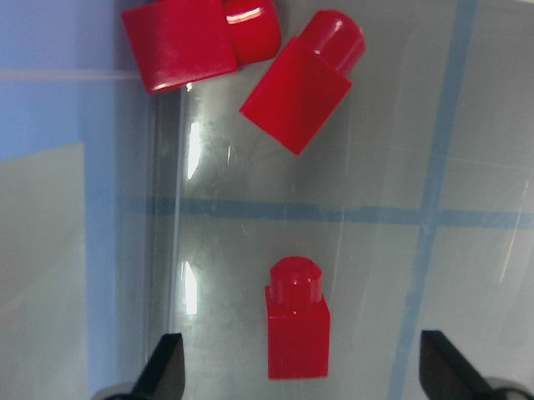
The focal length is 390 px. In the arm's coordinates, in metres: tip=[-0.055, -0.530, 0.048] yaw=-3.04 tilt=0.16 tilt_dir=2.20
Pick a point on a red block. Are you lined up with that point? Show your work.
Red block: at (297, 308)
Where the gripper would land: (290, 304)
Gap right in the image ≈ 0.004 m
Gap up in the image ≈ -0.002 m
Image right, in the arm's axes = (cos(yaw), sin(yaw)) = (cos(-3.04), sin(-3.04)) = (-0.995, -0.101)
Image up, in the arm's axes = (-sin(yaw), cos(yaw)) = (0.101, -0.995)
Move = gap right * image right + gap up * image up = 0.004 * (-0.995, -0.101) + (-0.002) * (0.101, -0.995) = (-0.004, 0.002) m
Goal = tip + move = (-0.055, -0.530) + (-0.004, 0.002) = (-0.059, -0.528) m
Length of the move = sqrt((-0.004)^2 + 0.002^2) = 0.004 m
Lined up (within 0.02 m)? 0.004 < 0.02, so yes
